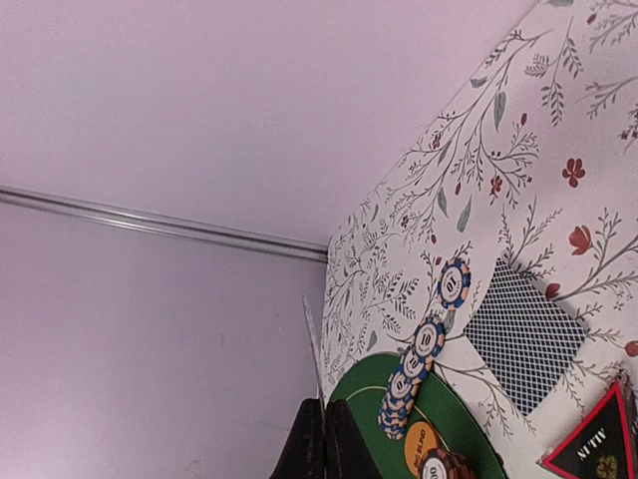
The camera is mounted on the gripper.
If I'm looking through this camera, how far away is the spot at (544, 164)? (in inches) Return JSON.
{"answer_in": 6.9}
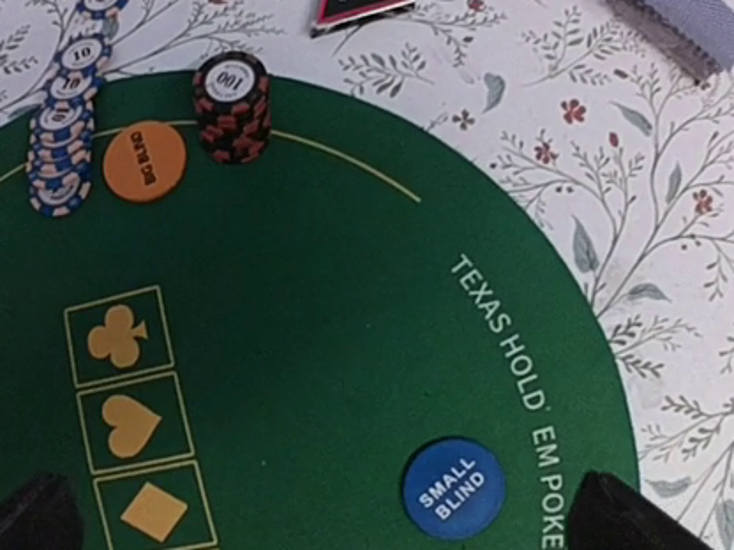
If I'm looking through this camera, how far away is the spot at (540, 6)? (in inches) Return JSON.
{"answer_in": 13.8}
